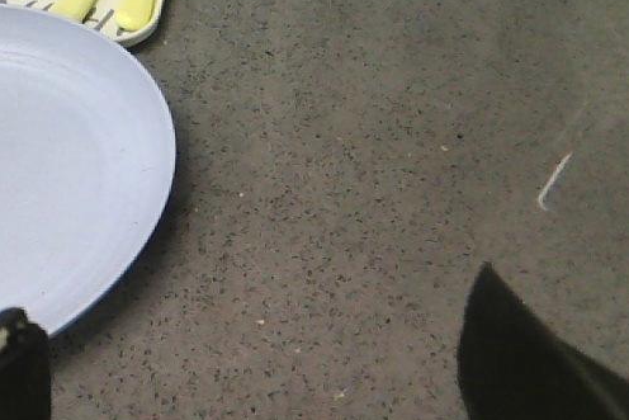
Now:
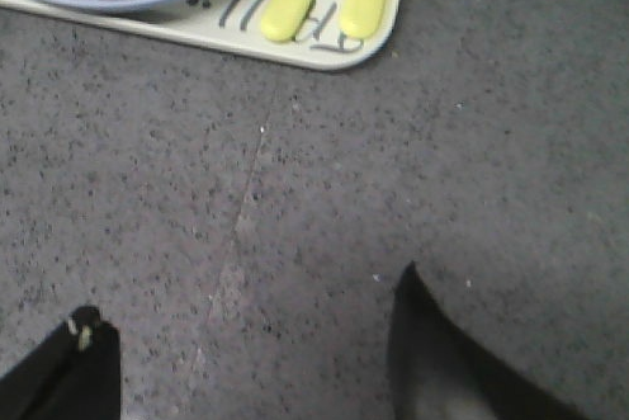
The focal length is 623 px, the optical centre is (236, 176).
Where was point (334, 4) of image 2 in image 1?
[111, 10]
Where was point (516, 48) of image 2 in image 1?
[262, 36]
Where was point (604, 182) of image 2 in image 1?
[339, 115]
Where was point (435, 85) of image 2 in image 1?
[200, 61]
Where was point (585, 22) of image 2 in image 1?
[311, 18]
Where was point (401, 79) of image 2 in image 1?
[172, 58]
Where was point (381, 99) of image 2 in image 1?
[156, 72]
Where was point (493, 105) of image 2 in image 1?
[248, 72]
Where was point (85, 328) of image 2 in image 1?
on the gripper
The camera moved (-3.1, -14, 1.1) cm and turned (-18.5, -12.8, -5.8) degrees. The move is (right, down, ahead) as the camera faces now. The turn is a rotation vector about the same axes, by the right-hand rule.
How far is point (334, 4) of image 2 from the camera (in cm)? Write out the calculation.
In image 1: (111, 10)
Lens distortion: small
With the camera's turn undone = (111, 10) rotated by (18.5, 12.8, 5.8) degrees = (275, -237)
Parallax in y = -237 - 4 = -241 px
Pixels from centre = -237 - 176 = -413 px
Depth = (focal length × move down - pixels from centre × move ahead) / parallax = (623 × (-14) - (-413) × 1.1) / (-241) = (-8722 - (-454.3)) / (-241) = -8267.7 / (-241) = 34.3 cm
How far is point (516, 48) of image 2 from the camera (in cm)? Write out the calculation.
In image 1: (262, 36)
Lens distortion: small
With the camera's turn undone = (262, 36) rotated by (18.5, 12.8, 5.8) degrees = (449, -201)
Parallax in y = -201 - 48 = -249 px
Pixels from centre = -201 - 176 = -377 px
Depth = (focal length × move down - pixels from centre × move ahead) / parallax = (623 × (-14) - (-377) × 1.1) / (-249) = (-8722 - (-414.7)) / (-249) = -8307.3 / (-249) = 33.4 cm
